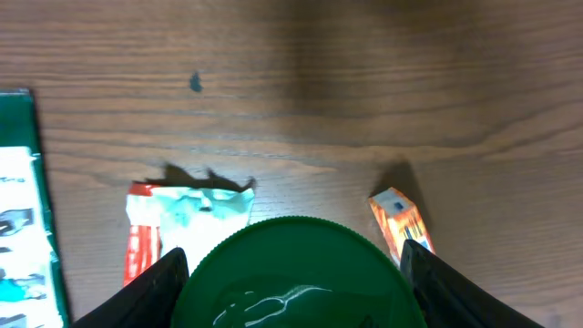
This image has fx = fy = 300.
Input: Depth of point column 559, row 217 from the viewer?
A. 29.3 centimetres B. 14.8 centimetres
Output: A.
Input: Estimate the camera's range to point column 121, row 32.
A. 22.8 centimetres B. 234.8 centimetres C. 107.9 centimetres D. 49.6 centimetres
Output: A.
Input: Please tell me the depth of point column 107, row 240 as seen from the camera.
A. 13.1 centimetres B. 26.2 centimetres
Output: B.
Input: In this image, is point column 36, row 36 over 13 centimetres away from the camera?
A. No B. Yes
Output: B.
